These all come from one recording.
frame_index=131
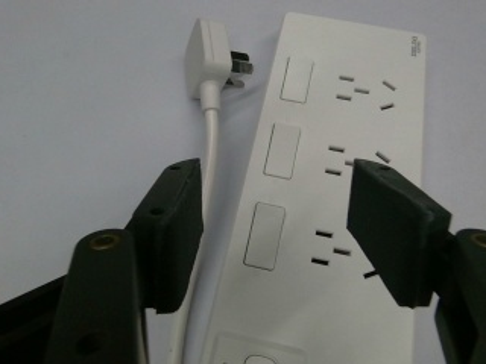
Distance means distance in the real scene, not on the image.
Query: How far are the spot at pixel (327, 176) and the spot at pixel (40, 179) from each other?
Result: About 15.6 cm apart.
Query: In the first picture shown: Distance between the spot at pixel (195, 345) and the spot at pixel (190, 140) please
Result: Roughly 10.8 cm.
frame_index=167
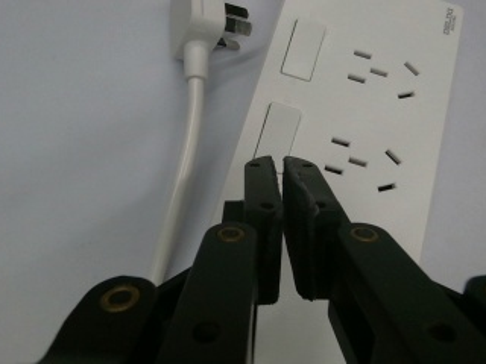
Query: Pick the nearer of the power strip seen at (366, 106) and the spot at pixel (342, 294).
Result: the spot at pixel (342, 294)
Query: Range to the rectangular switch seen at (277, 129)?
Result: Roughly 13.5 cm.
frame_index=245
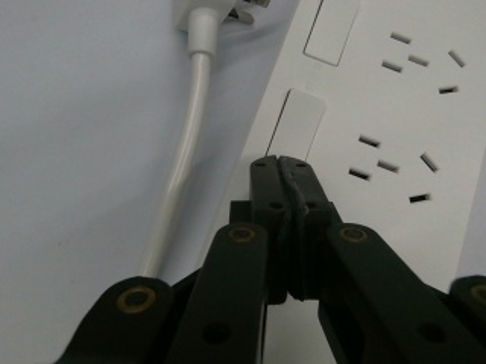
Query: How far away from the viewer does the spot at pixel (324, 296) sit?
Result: 7.6 cm.
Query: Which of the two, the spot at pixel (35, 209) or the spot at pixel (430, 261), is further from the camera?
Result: The spot at pixel (35, 209), by depth.
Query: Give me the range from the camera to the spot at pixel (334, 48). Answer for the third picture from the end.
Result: Somewhere near 18.0 cm.
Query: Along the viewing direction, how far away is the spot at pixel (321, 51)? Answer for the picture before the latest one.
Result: Depth: 14.3 cm.
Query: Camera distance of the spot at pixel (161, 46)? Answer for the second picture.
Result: The depth is 16.8 cm.
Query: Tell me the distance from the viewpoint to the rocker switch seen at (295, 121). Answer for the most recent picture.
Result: About 11.4 cm.
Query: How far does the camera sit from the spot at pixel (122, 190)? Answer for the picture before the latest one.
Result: 15.3 cm, roughly.
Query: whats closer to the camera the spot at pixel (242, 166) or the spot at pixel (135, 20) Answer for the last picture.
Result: Pretty sure it's the spot at pixel (242, 166).
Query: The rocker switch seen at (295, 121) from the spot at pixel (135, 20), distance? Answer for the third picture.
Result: It's about 8.6 cm.
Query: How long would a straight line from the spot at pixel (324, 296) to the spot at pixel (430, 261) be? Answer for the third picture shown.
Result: About 5.5 cm.
